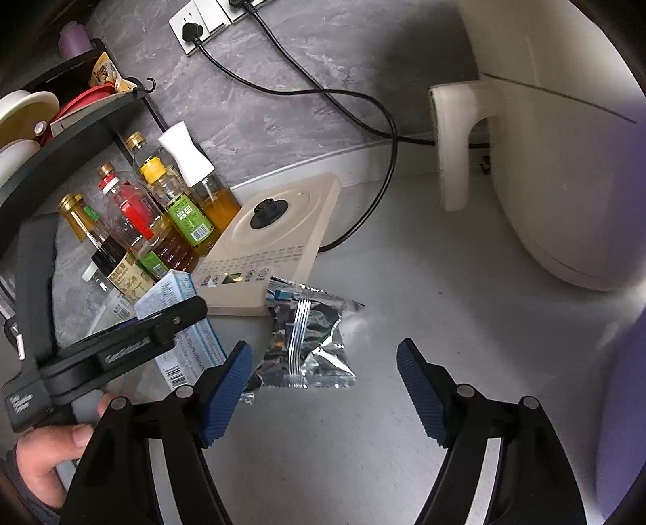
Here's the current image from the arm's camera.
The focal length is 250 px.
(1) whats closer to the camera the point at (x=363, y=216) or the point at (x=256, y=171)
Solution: The point at (x=363, y=216)
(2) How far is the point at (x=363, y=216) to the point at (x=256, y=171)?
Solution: Approx. 23.5 centimetres
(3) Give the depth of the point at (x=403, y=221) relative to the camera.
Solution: Approx. 24.1 centimetres
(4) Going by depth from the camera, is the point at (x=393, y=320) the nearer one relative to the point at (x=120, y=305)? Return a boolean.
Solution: True
